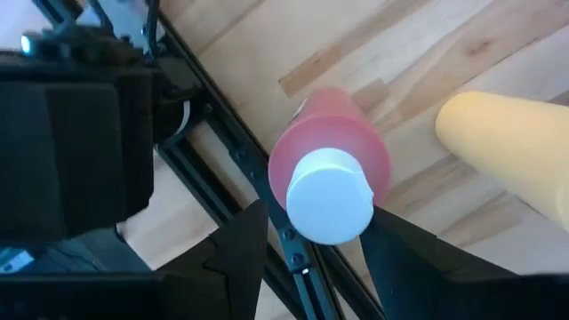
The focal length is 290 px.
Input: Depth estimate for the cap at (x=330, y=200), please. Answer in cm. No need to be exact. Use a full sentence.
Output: The estimated depth of the cap at (x=330, y=200) from the camera is 9 centimeters.
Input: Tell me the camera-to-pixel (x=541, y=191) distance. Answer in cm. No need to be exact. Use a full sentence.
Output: Looking through the camera, pixel (x=541, y=191) is about 12 centimeters away.
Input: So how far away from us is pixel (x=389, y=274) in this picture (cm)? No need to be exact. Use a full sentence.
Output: Pixel (x=389, y=274) lies at roughly 8 centimeters from the camera.
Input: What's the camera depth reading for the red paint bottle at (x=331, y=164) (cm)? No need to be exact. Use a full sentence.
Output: In camera coordinates, the red paint bottle at (x=331, y=164) has a depth of 9 centimeters.
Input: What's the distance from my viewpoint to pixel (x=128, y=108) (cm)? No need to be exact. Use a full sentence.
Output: In camera coordinates, pixel (x=128, y=108) has a depth of 12 centimeters.
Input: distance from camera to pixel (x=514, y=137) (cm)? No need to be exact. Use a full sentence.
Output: From the viewpoint of this photo, pixel (x=514, y=137) is 14 centimeters away.
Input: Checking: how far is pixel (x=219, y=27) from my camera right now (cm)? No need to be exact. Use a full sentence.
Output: In this image, the depth of pixel (x=219, y=27) is roughly 23 centimeters.
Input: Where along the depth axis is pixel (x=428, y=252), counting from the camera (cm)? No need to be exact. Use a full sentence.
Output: Pixel (x=428, y=252) lies at roughly 7 centimeters from the camera.
